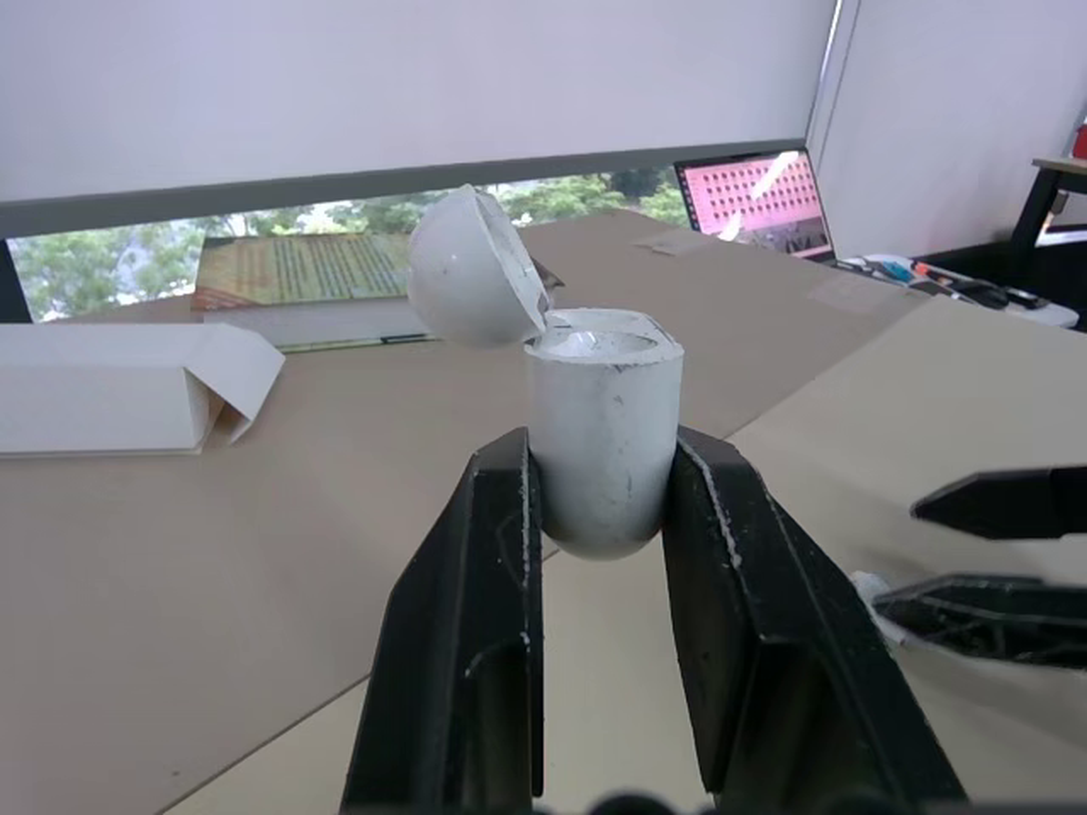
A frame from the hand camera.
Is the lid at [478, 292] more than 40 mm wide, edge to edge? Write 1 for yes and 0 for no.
0
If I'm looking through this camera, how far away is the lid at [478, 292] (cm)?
8.8
